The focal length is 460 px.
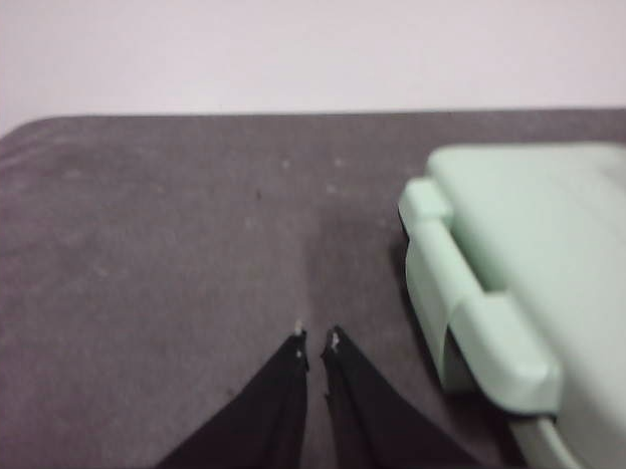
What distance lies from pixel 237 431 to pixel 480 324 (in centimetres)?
14.9

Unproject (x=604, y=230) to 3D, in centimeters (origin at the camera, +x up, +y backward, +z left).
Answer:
(0.2, -23.9, -15.3)

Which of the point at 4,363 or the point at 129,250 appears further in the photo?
the point at 129,250

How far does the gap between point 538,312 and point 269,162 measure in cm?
39.1

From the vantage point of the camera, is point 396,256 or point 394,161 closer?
point 396,256

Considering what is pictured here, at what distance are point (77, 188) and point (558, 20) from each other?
0.677 m

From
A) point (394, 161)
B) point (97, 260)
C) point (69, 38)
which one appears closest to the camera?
point (97, 260)

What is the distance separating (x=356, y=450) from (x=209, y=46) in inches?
25.42

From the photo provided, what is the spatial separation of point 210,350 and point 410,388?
0.401 ft

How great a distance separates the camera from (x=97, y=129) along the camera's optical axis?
62.9 centimetres

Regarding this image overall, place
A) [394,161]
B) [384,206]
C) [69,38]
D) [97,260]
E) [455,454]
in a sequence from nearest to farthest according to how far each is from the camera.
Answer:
1. [455,454]
2. [97,260]
3. [384,206]
4. [394,161]
5. [69,38]

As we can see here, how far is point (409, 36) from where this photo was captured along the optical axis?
0.653 meters

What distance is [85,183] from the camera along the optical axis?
0.482m

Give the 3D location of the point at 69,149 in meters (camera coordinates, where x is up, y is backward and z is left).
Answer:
(0.104, -0.563, 0.296)

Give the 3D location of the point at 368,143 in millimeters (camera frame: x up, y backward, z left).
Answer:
(119, -591, -72)

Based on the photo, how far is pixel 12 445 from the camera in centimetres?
23.0

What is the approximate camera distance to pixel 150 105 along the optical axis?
0.669 m

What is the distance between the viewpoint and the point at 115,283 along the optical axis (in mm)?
341

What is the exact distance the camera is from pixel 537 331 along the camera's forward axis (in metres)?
0.188

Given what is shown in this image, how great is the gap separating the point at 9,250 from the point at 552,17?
73.1cm

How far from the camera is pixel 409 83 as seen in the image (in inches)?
27.12

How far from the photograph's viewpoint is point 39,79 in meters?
0.637

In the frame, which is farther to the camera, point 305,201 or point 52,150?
point 52,150
